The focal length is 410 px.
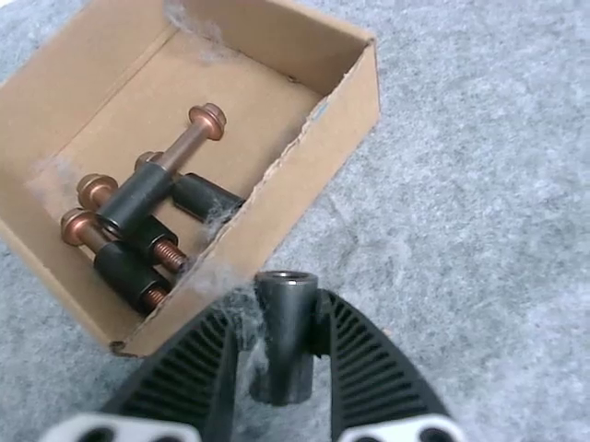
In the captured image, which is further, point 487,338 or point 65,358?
point 65,358

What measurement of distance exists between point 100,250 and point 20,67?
0.346ft

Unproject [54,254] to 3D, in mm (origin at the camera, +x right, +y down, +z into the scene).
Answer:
(-106, 14, 177)

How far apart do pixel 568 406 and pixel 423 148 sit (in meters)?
0.12

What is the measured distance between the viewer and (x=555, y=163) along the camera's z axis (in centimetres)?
18.0

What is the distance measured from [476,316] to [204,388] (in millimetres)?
117

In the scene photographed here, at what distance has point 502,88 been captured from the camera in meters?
0.20

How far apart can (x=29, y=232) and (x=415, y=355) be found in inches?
6.63

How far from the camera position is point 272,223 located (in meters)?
0.17

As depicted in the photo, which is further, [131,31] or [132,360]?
[131,31]

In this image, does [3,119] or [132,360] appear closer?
[132,360]

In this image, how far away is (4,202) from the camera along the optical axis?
0.19 m

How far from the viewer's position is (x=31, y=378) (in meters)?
0.20

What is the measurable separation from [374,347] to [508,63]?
0.17m

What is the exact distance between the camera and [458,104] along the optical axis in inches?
8.02

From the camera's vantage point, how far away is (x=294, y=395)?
0.373 feet

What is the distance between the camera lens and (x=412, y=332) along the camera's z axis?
0.17 metres

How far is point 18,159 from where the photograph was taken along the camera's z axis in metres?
0.23

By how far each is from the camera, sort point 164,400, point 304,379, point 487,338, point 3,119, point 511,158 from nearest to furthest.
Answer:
point 164,400, point 304,379, point 487,338, point 511,158, point 3,119

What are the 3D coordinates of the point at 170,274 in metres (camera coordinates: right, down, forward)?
(-0.064, 0.025, 0.196)

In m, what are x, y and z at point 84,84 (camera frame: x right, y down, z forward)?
(-0.128, -0.079, 0.240)

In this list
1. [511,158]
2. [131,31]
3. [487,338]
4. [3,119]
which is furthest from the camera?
[131,31]

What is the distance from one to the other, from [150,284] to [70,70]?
13.6 cm
